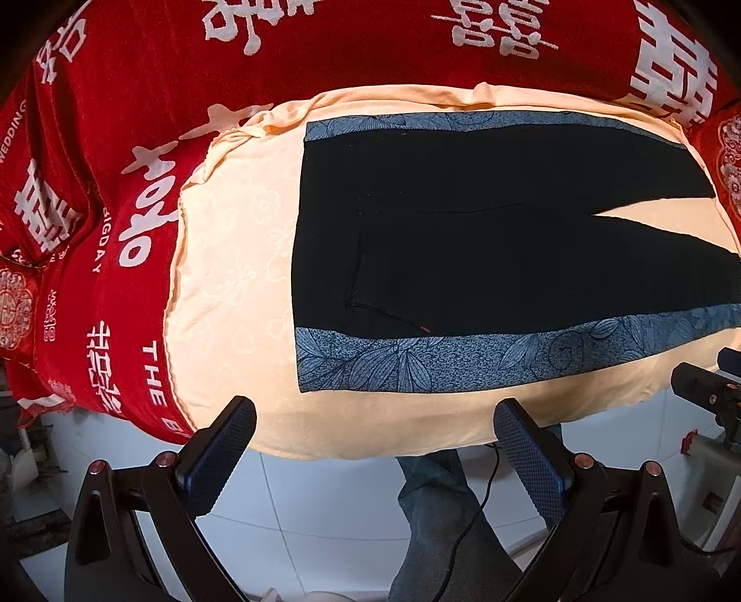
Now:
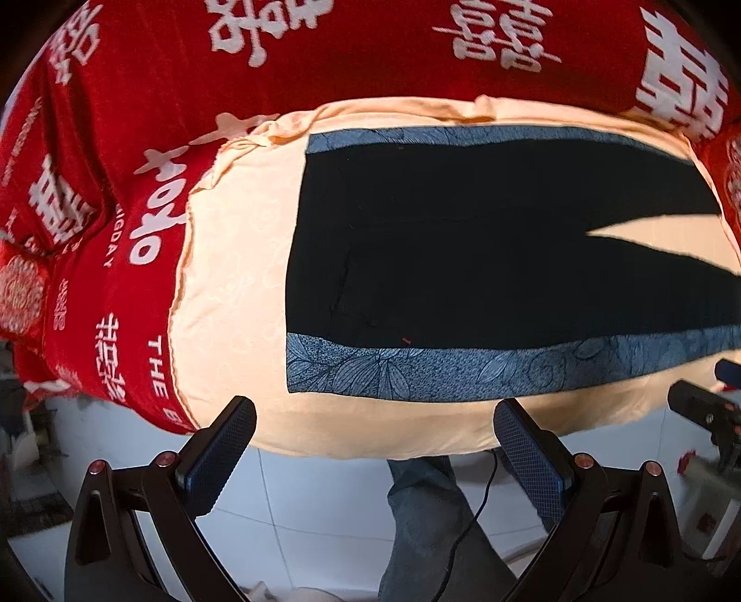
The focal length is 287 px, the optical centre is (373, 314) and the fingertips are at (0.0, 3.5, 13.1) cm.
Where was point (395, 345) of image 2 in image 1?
[414, 334]
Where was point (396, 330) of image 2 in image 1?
[413, 319]
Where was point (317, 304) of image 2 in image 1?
[328, 296]
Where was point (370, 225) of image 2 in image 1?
[378, 211]
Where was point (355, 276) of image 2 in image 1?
[367, 264]
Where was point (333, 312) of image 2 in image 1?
[347, 304]
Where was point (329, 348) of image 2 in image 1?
[343, 341]
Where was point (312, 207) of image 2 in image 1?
[315, 195]
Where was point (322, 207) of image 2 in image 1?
[326, 195]
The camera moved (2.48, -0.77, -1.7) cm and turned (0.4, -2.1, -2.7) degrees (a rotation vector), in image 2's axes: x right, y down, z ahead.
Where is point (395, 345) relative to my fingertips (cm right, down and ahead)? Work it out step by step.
Same point in image 1: (414, 334)
Lens distortion: small
Corrected for the turn = (414, 334) rotated by (-0.4, 2.1, 2.7) degrees = (424, 338)
Parallax in x = 424 - 395 = 29 px
Pixels from centre = 424 - 373 = 51 px
Depth = (focal length · move right - pixels from centre · move ahead) / parallax = (287 · 2.48 - 51 · (-1.7)) / 29 = (711.76 - (-86.7)) / 29 = 798.46 / 29 = 27.5 cm
Right of the camera = (x - centre x) · depth / focal length = (395 - 373) · 27.5 / 287 = 2.1 cm
Down from the camera = (y - centre y) · depth / focal length = (345 - 314) · 27.5 / 287 = 3.0 cm
From the fingertips = (right, down, depth) - fingertips = (2.1, 3.0, 27.5) - (0.0, 3.5, 13.1) = (2.1, -0.5, 14.4) cm
Between the fingers? no
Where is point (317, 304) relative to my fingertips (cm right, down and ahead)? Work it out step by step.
Same point in image 1: (328, 296)
Lens distortion: small
Corrected for the turn = (328, 296) rotated by (-0.4, 2.1, 2.7) degrees = (340, 296)
Parallax in x = 340 - 317 = 23 px
Pixels from centre = 340 - 373 = -33 px
Depth = (focal length · move right - pixels from centre · move ahead) / parallax = (287 · 2.48 - (-33) · (-1.7)) / 23 = (711.76 - 56.1) / 23 = 655.66 / 23 = 28.5 cm
Right of the camera = (x - centre x) · depth / focal length = (317 - 373) · 28.5 / 287 = -5.6 cm
Down from the camera = (y - centre y) · depth / focal length = (304 - 314) · 28.5 / 287 = -1.0 cm
From the fingertips = (right, down, depth) - fingertips = (-5.6, -1.0, 28.5) - (0.0, 3.5, 13.1) = (-5.6, -4.5, 15.4) cm
Between the fingers? no
